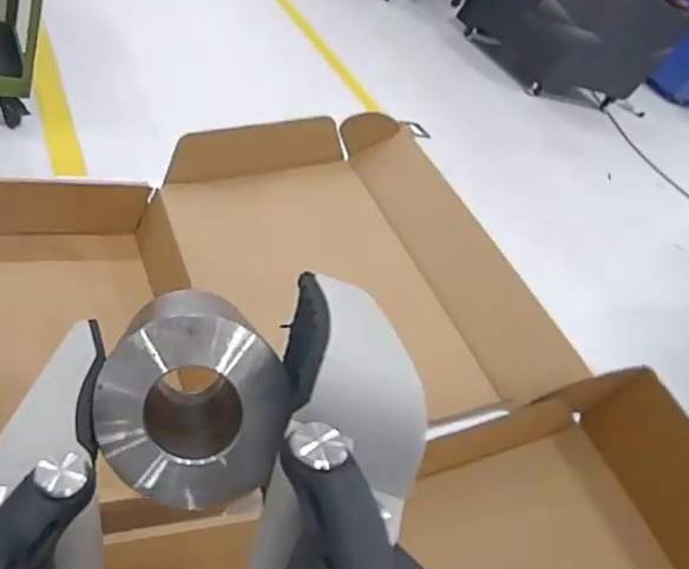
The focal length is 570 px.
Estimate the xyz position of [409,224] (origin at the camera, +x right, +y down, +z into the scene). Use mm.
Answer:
(56, -55, 571)

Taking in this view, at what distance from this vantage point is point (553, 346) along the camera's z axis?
1.598 feet

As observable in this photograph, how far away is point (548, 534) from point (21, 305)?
434 mm

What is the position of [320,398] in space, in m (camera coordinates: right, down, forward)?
(-0.004, 0.019, 0.096)

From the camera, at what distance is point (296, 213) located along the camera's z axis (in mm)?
563

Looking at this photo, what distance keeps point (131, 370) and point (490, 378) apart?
0.42 m

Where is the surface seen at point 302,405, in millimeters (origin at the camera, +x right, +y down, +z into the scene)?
(-7, 20, 97)

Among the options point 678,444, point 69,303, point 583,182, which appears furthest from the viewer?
point 583,182

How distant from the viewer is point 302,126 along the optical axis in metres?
0.59

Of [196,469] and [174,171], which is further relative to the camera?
[174,171]

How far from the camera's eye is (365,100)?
2.72 meters

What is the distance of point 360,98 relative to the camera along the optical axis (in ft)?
8.91

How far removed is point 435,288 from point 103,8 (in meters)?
2.27

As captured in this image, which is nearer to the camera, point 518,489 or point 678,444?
point 678,444

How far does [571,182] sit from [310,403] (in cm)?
334.6

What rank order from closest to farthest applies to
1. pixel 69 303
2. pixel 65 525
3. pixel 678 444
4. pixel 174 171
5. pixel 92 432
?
pixel 65 525 < pixel 92 432 < pixel 678 444 < pixel 69 303 < pixel 174 171

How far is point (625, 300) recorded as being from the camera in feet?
8.71

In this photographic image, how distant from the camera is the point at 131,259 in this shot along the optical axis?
54.9cm

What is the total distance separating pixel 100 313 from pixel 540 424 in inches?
14.22

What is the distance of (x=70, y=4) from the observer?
6.915 feet

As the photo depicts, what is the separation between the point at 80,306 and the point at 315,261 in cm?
22.1

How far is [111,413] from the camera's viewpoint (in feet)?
0.32
